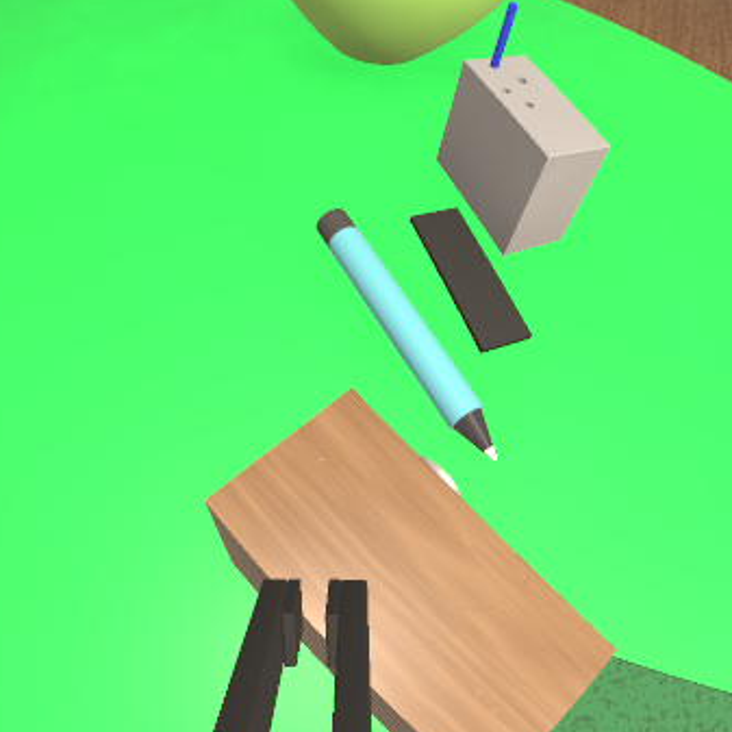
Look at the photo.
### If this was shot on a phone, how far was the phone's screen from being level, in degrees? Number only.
30

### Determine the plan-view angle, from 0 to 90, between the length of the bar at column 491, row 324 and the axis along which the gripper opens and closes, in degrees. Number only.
69

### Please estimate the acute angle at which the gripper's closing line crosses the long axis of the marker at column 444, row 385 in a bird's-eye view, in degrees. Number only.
60

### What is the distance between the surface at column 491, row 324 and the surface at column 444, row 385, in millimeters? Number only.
52

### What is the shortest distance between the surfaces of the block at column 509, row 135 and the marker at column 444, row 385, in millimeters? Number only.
69

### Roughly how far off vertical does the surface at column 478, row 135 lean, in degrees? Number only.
0

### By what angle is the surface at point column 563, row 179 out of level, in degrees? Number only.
90

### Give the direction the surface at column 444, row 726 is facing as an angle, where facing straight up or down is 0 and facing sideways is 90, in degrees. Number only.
0

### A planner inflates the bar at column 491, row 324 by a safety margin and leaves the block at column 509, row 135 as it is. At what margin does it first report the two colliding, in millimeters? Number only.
10

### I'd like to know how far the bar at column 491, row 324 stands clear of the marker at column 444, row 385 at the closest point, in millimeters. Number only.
21

